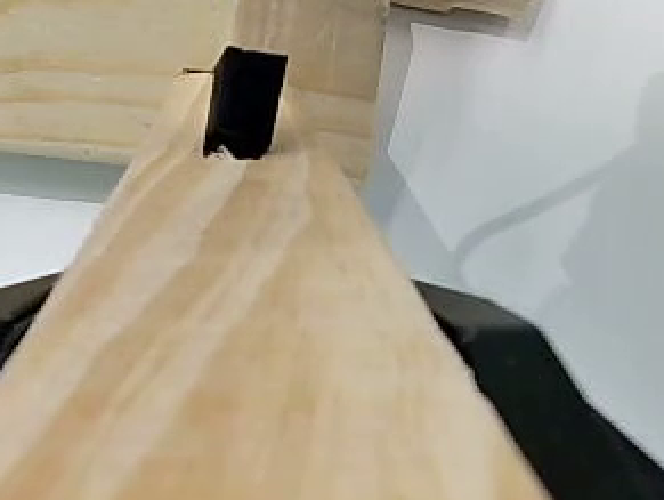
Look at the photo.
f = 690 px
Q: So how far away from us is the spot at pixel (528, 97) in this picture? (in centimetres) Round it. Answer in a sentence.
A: In this image, the depth of the spot at pixel (528, 97) is roughly 28 centimetres.
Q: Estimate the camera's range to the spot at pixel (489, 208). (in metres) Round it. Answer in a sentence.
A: Looking through the camera, the spot at pixel (489, 208) is about 0.26 metres away.
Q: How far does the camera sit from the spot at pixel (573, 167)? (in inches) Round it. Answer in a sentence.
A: From the lens, the spot at pixel (573, 167) is about 11 inches away.
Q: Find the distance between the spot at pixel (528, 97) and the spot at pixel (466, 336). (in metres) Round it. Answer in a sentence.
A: Measured in 3D, the distance from the spot at pixel (528, 97) to the spot at pixel (466, 336) is 0.23 metres.
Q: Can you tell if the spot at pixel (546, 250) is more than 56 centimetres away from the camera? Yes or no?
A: no
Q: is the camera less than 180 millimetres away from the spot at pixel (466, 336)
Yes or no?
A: yes
